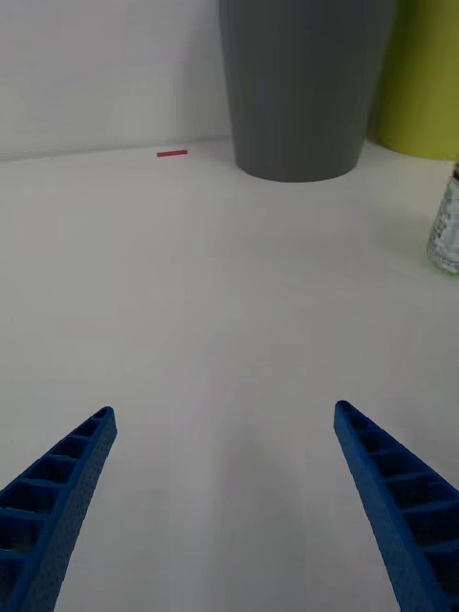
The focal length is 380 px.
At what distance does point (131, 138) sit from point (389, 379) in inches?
19.85

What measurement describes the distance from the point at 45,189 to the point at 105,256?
198mm

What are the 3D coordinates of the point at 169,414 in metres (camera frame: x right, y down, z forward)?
(-0.030, 0.055, 0.194)

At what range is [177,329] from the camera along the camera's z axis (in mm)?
250

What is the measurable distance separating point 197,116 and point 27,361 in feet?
1.449

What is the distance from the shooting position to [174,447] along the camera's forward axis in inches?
7.02

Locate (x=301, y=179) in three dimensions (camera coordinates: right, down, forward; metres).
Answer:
(0.084, -0.147, 0.429)

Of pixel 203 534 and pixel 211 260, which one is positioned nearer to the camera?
pixel 203 534

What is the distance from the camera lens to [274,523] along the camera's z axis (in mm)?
147

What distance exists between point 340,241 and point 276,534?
24.9cm

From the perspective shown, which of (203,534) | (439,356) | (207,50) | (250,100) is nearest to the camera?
(203,534)

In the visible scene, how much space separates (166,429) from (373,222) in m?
0.274

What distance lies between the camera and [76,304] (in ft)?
0.916

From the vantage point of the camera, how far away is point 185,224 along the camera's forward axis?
368 mm

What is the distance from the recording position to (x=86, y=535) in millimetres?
149

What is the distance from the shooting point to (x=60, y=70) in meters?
0.484

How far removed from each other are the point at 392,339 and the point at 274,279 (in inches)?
3.82

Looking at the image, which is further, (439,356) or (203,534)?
(439,356)

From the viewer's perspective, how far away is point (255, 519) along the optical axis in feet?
0.489

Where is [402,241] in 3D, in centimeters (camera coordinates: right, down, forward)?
(15.0, -5.7, 32.3)

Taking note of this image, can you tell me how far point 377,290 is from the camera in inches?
10.70

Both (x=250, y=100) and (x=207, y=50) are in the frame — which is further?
(x=207, y=50)

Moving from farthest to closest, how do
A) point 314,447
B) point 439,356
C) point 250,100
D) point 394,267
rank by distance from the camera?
point 250,100, point 394,267, point 439,356, point 314,447
